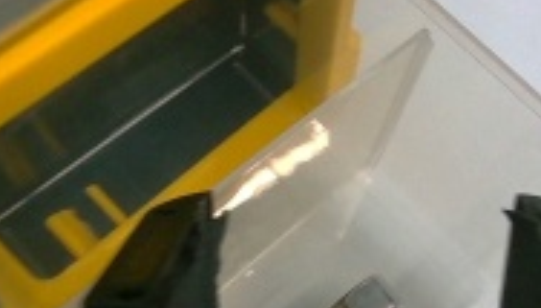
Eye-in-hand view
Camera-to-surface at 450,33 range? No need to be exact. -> Roughly 15 centimetres
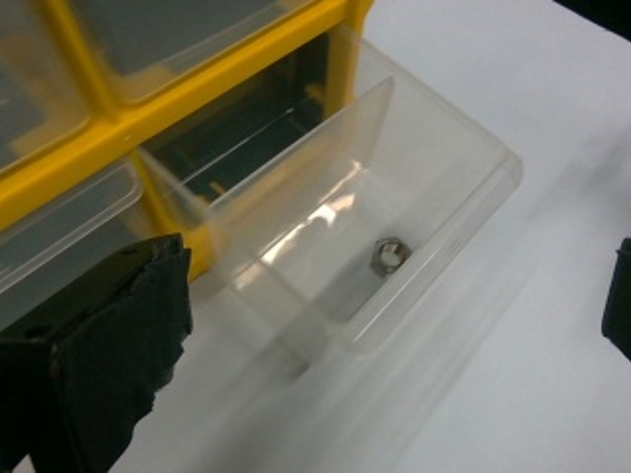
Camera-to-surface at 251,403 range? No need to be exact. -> Roughly 22 centimetres
